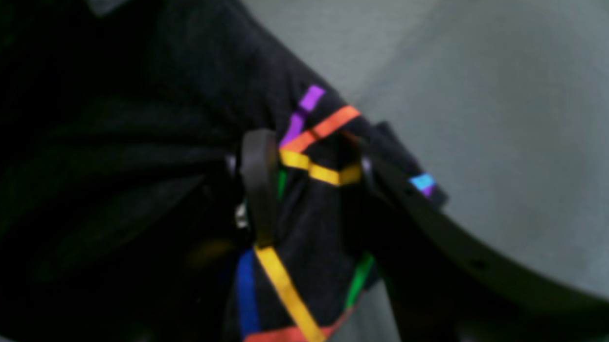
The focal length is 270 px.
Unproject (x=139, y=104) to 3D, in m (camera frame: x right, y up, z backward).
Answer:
(-0.078, 0.032, -0.128)

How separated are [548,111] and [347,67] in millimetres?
96

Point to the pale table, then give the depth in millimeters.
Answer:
(507, 94), 123 millimeters

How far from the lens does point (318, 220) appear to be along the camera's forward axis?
113 mm

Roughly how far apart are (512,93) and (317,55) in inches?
3.67

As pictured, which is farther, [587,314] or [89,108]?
[89,108]

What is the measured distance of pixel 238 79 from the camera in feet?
0.414

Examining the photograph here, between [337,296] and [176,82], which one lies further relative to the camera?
[176,82]

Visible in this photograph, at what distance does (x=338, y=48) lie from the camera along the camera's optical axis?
0.128m

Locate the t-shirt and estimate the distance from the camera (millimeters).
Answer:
[117,142], 126 millimeters

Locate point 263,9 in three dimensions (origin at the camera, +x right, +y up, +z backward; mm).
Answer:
(-20, 80, -132)

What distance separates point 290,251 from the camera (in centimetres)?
11.0

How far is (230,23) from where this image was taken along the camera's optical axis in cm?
13.3

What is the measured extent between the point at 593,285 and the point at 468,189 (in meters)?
0.074

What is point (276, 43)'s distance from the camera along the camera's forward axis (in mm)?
131

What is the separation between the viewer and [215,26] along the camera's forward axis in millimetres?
135

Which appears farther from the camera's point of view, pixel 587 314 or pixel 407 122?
pixel 407 122

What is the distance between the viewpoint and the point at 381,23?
126 millimetres
